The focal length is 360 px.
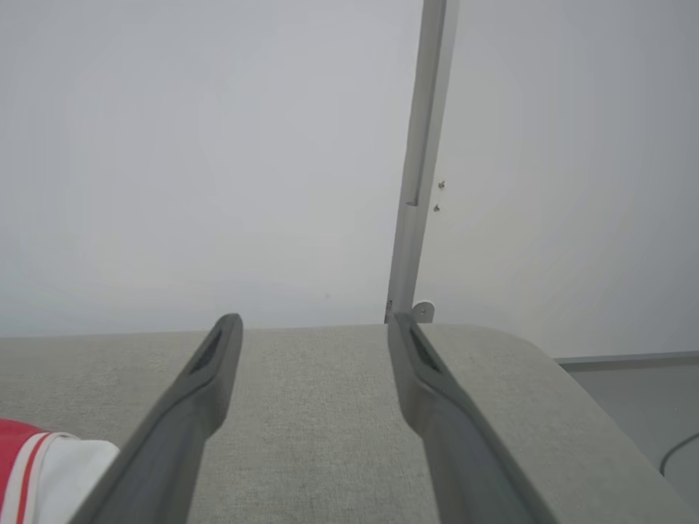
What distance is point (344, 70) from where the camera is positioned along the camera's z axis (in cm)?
44.7

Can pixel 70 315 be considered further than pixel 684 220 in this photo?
No

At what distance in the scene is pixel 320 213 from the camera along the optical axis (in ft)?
1.724

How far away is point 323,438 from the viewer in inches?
11.20

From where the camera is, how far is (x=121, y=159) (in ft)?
1.435

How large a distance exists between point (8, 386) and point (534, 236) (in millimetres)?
769

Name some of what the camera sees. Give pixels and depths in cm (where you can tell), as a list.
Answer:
- plain pale wall (134,145): 43.4 cm
- floor (629,393)
- slim metal post (416,159)

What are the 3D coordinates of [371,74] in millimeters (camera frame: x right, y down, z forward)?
(27, -235, 455)

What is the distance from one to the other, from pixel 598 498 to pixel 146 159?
22.13 inches

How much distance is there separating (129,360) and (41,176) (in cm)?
28.9

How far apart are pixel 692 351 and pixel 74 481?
117.0 cm

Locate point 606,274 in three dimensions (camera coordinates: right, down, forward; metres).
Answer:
(0.493, 0.025, 0.746)

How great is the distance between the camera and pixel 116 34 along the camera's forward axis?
1.245 feet

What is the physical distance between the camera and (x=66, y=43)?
0.371m

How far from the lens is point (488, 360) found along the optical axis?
40.5 centimetres

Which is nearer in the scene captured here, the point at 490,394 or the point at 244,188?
the point at 490,394

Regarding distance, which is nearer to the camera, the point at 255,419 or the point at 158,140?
the point at 255,419

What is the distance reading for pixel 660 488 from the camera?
11.00 inches
